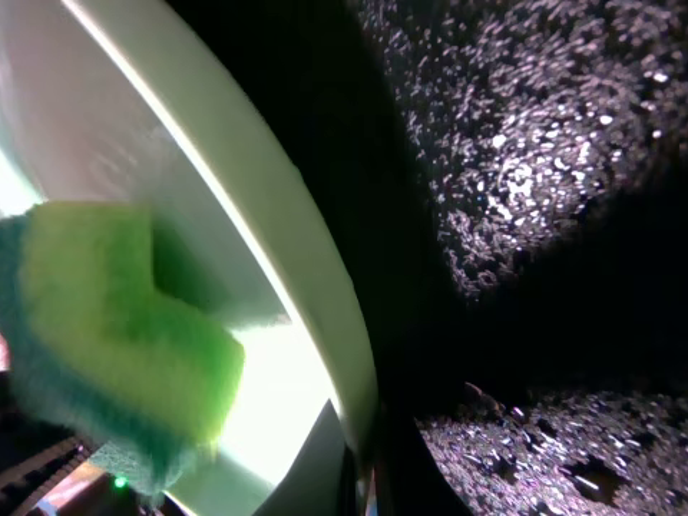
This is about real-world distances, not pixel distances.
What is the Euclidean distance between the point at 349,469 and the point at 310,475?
0.007 m
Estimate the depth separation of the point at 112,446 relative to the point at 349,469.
0.026 m
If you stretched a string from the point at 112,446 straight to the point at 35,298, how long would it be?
0.033 m
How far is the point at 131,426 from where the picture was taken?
0.094 m
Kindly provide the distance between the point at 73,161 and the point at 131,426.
0.078 m
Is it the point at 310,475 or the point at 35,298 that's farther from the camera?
The point at 35,298
